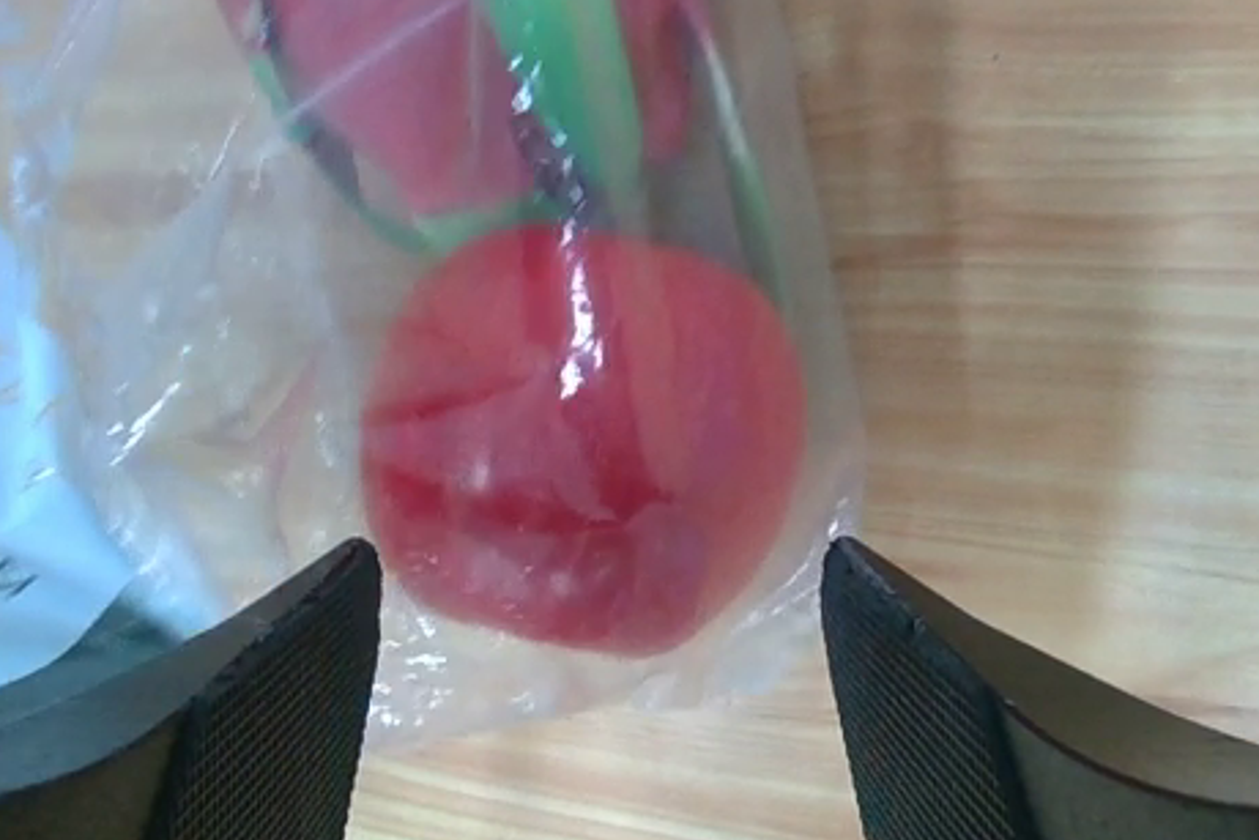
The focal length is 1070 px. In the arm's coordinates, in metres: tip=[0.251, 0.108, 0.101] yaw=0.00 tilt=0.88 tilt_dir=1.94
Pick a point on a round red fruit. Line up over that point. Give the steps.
Round red fruit: pixel (578, 433)
Where the gripper would land: (687, 535)
Error right in the picture ≈ -0.016 m
Error up in the picture ≈ 0.018 m
Picture right, in the arm's axes = (cos(yaw), sin(yaw)) = (cos(0.00), sin(0.00)) = (1.000, 0.000)
Picture up, in the arm's axes = (-sin(yaw), cos(yaw)) = (0.000, 1.000)
Move = error right · picture right + error up · picture up = -0.016 · (1.000, 0.000) + 0.018 · (0.000, 1.000) = (-0.016, 0.018) m
Target = tip + move = (0.251, 0.108) + (-0.016, 0.018) = (0.235, 0.126) m
Length of the move = √((-0.016)² + 0.018²) = 0.024 m
Already lined up (within 0.02 m)? 0.024 ≥ 0.02, so no
